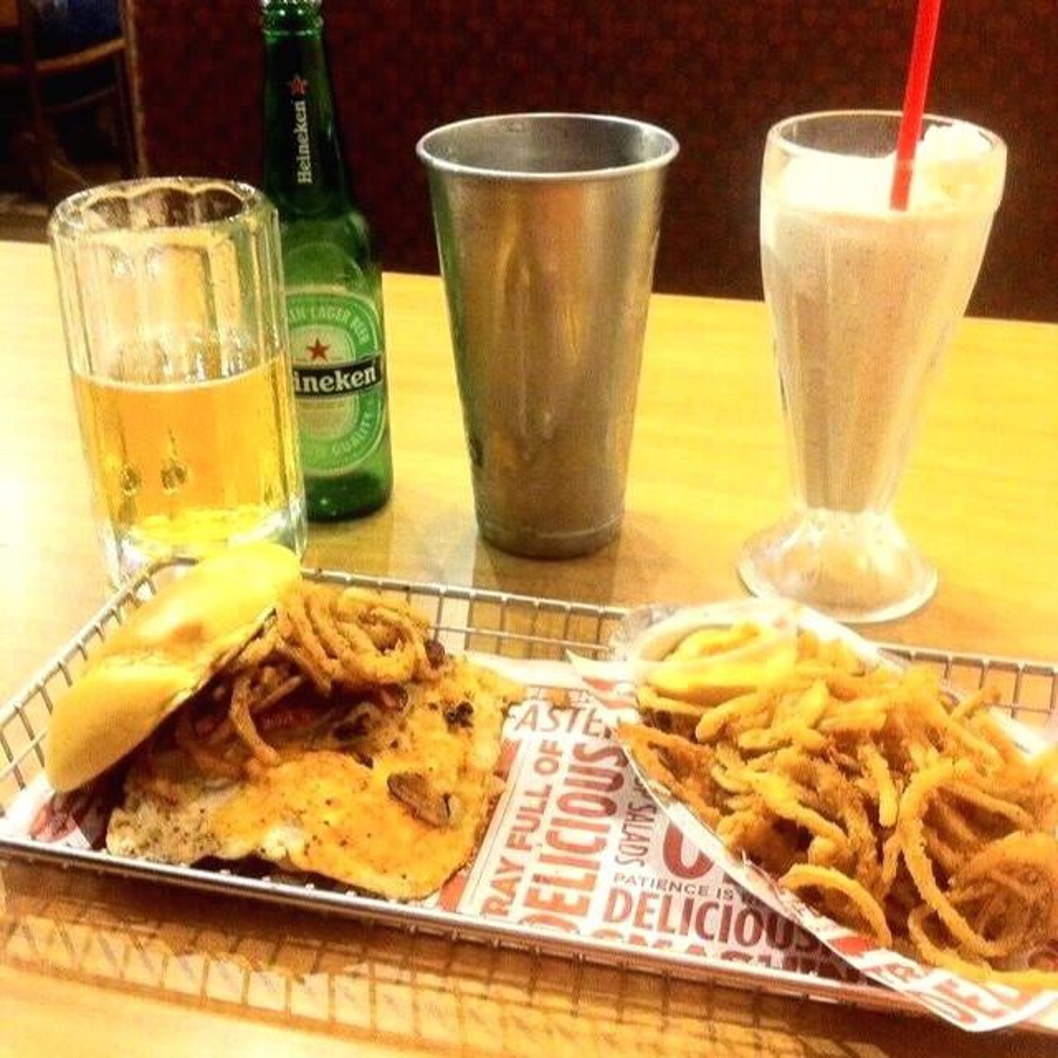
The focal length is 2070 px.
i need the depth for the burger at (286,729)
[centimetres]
Around 67.5 cm.
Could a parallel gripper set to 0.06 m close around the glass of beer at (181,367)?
No.
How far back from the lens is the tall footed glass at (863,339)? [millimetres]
Around 765 mm.
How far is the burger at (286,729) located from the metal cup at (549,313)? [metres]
Around 0.194 m.
